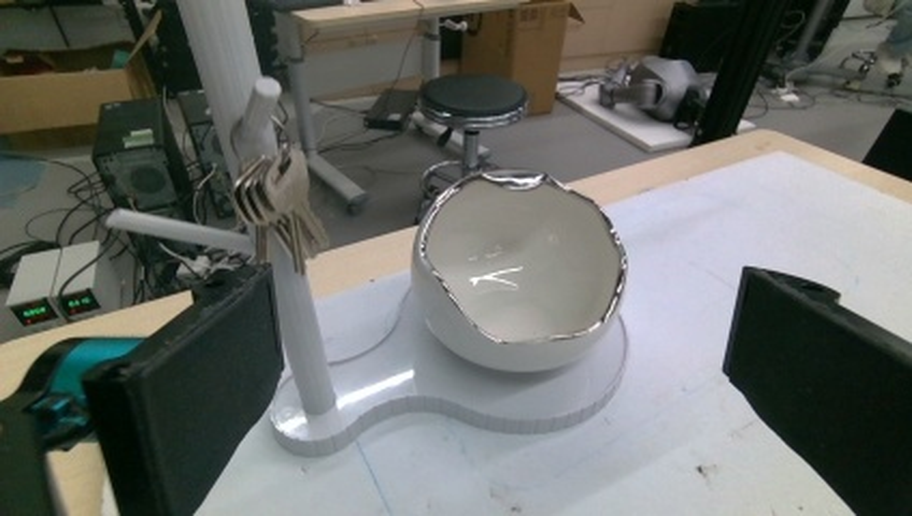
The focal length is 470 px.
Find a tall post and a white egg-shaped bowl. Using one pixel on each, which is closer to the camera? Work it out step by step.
Tall post: pixel (300, 323), depth ≈ 23.4 cm
White egg-shaped bowl: pixel (517, 280), depth ≈ 34.9 cm
Comparison: 23.4 < 34.9
Closer to the camera: tall post
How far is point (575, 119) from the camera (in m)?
2.392
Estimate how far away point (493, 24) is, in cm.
221.8
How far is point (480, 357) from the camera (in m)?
0.273
